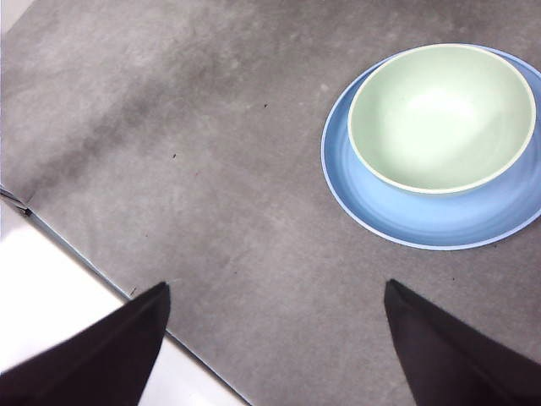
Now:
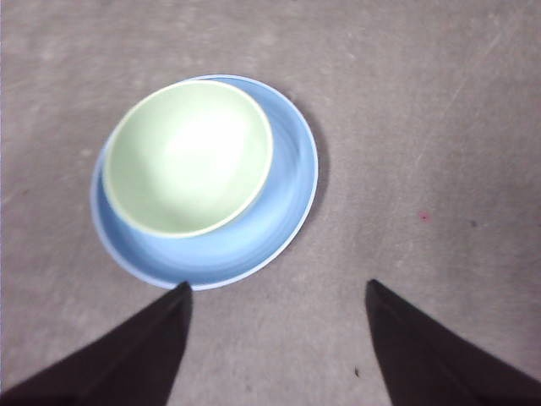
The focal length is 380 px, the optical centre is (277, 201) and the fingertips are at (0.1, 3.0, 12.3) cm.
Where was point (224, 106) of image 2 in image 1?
[482, 78]
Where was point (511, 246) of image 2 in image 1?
out of view
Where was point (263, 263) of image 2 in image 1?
[461, 246]
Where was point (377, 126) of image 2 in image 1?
out of view
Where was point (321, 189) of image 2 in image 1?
out of view
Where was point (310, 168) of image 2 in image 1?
out of view
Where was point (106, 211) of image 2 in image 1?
[328, 142]
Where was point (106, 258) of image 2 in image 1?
[314, 182]
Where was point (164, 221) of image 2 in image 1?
[382, 168]
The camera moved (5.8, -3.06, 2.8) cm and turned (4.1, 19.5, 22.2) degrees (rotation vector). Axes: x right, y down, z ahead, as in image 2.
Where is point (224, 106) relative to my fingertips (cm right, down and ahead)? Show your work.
Same point in image 1: (482, 78)
Lens distortion: small
Corrected for the turn = (482, 78) rotated by (-4.1, -19.5, -22.2) degrees = (289, 80)
Disparity in x = 289 - 224 = 65 px
Pixels from centre = 289 - 277 = 12 px
Depth = (focal length * move right - pixels from centre * move ahead) / disparity = (380 * 5.8 - 12 * 2.8) / 65 = (2204 - 33.6) / 65 = 2170.4 / 65 = 33.4 cm
Right of the camera = (x - centre x) * depth / focal length = (224 - 277) * 33.4 / 380 = -4.7 cm
Down from the camera = (y - centre y) * depth / focal length = (106 - 201) * 33.4 / 380 = -8.3 cm
Offset = (right, down, depth) - fingertips = (-4.7, -8.3, 33.4) - (0.1, 3.0, 12.3) = (-4.8, -11.3, 21.1) cm
Between the fingers? no
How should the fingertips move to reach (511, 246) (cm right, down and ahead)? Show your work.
Same point in image 1: out of view, so can't triangulate
Depth by eye ≈ 30.0 cm
Right of the camera = (x - centre x) * depth / focal length = (511 - 277) * 30.0 / 380 = 18.5 cm
Down from the camera = (y - centre y) * depth / focal length = (246 - 201) * 30.0 / 380 = 3.6 cm
Offset = (right, down, depth) - fingertips = (18.5, 3.6, 30.0) - (0.1, 3.0, 12.3) = (18.4, 0.6, 17.7) cm
Between the fingers? no
